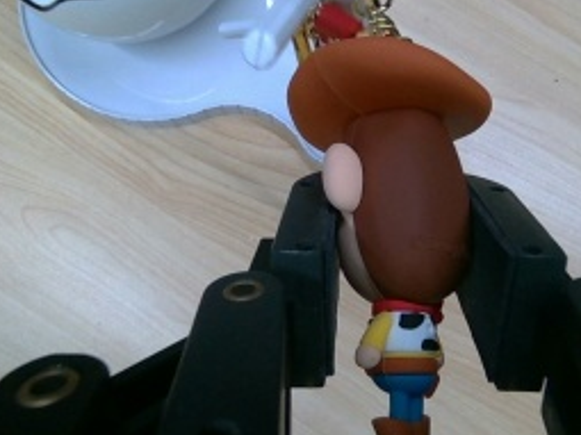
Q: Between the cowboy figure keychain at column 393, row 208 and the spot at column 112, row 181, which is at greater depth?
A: spot at column 112, row 181
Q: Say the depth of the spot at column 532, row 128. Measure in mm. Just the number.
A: 299
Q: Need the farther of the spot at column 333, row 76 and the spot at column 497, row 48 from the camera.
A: spot at column 497, row 48
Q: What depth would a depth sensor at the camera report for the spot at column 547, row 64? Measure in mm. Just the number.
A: 302
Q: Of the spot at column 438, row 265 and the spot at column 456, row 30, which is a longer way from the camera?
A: spot at column 456, row 30
